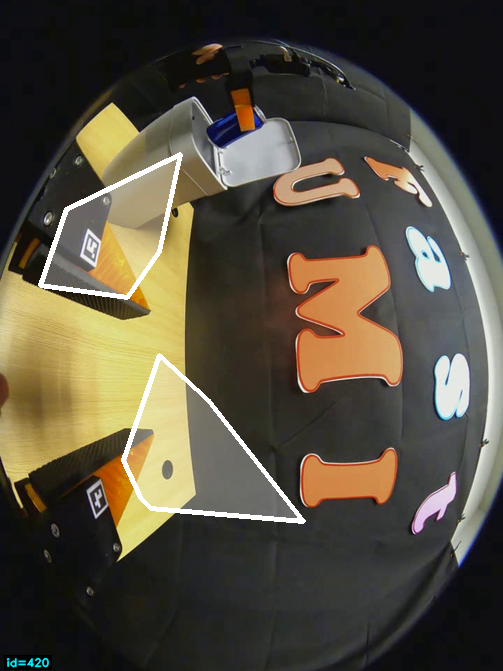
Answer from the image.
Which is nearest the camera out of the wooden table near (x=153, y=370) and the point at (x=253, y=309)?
the wooden table near (x=153, y=370)
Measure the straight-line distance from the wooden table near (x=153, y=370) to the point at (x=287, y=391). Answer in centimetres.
37.6 cm
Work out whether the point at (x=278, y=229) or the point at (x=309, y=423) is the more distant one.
the point at (x=278, y=229)
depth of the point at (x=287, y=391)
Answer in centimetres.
51.9 cm
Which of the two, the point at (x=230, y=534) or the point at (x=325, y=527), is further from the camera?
the point at (x=230, y=534)
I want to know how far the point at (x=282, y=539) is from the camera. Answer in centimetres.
44.0 cm
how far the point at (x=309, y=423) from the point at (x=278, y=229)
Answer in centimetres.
53.8 cm
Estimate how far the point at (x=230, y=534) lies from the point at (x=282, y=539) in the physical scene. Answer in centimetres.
18.9 cm
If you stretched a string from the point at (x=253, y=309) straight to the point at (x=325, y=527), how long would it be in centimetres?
65.8 cm
